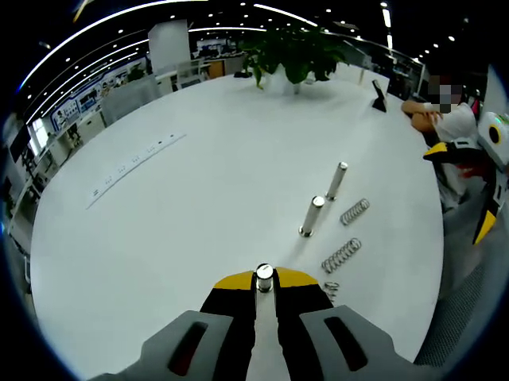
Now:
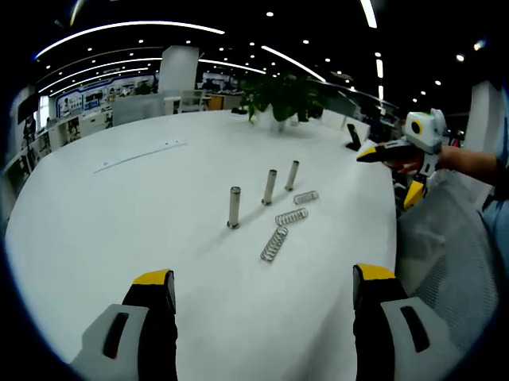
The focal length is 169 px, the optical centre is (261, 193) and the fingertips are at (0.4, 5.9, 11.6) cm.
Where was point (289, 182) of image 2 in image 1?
[331, 190]
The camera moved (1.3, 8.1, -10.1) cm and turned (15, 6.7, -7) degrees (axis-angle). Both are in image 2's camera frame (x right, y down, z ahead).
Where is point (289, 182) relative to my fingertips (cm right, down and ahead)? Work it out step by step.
Match in image 1: (331, 190)
Lens distortion: small
Corrected for the turn = (331, 190) rotated by (-15, -6.7, 7) degrees = (308, 242)
Disparity in y = 242 - 182 = 60 px
Pixels from centre = 242 - 193 = 49 px
Depth = (focal length × move down - pixels from centre × move ahead) / disparity = (169 × 8.1 - 49 × (-10.1)) / 60 = (1368.9 - (-494.9)) / 60 = 1863.8 / 60 = 31.1 cm
Right of the camera = (x - centre x) × depth / focal length = (289 - 261) × 31.1 / 169 = 5.2 cm
Down from the camera = (y - centre y) × depth / focal length = (182 - 193) × 31.1 / 169 = -2.0 cm
From the fingertips = (right, down, depth) - fingertips = (5.2, -2.0, 31.1) - (0.4, 5.9, 11.6) = (4.8, -7.9, 19.5) cm
If I closed now, would that point be between the fingertips? no
